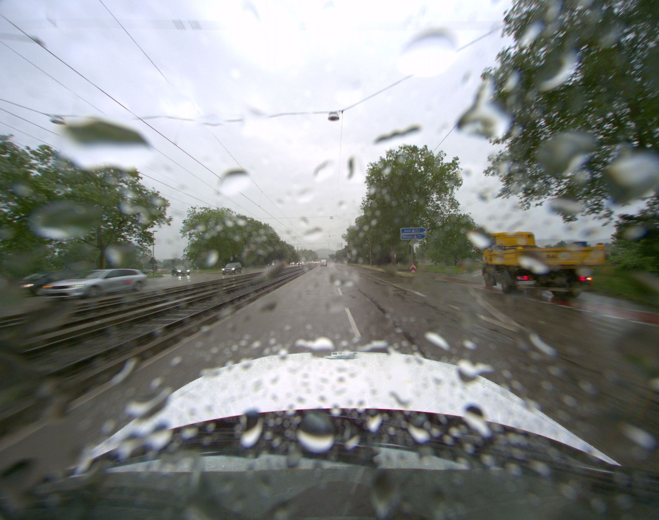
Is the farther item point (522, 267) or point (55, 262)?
point (55, 262)

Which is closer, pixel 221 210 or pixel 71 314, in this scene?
pixel 71 314

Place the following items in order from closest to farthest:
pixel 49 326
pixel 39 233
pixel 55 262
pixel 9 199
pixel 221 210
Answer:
1. pixel 49 326
2. pixel 9 199
3. pixel 39 233
4. pixel 221 210
5. pixel 55 262

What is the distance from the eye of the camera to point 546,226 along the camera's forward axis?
877 cm

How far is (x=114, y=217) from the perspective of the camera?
24769 mm

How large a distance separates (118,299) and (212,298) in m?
4.02

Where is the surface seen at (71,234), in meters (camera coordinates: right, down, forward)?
(-26.70, -2.38, 25.04)

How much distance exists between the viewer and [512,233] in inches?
526

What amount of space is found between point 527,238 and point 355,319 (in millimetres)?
12044

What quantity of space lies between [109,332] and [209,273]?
39433mm

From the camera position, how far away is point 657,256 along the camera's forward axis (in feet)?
51.9

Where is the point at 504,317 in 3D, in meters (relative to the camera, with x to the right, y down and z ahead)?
(4.41, 1.51, 6.40)

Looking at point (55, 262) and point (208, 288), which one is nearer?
point (208, 288)

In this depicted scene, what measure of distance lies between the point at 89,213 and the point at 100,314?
19.6 metres

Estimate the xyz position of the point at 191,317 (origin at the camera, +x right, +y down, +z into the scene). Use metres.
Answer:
(-4.60, 1.86, 7.92)

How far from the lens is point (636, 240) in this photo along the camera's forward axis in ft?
54.6

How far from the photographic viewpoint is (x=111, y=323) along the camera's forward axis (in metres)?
6.82

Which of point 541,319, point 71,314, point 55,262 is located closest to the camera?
point 541,319

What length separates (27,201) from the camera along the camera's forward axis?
20218 millimetres

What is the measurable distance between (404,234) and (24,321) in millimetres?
24048

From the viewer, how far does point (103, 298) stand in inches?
493

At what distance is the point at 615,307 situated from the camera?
26.0 feet

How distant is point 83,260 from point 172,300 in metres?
95.3
